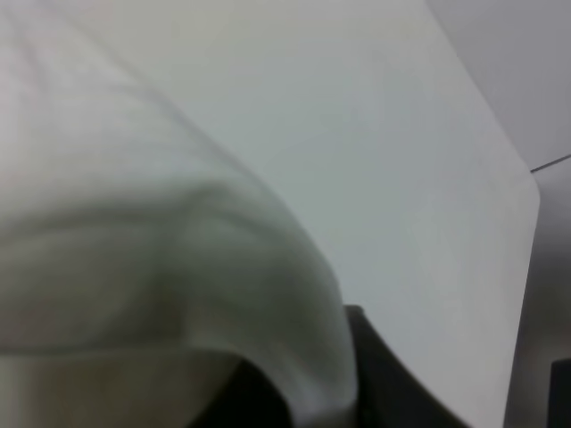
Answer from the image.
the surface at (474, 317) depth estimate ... 422 millimeters
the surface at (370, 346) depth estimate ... 102 millimeters
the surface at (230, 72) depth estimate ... 288 millimeters
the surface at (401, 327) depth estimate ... 351 millimeters
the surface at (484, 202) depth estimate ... 483 millimeters
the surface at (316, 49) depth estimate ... 349 millimeters
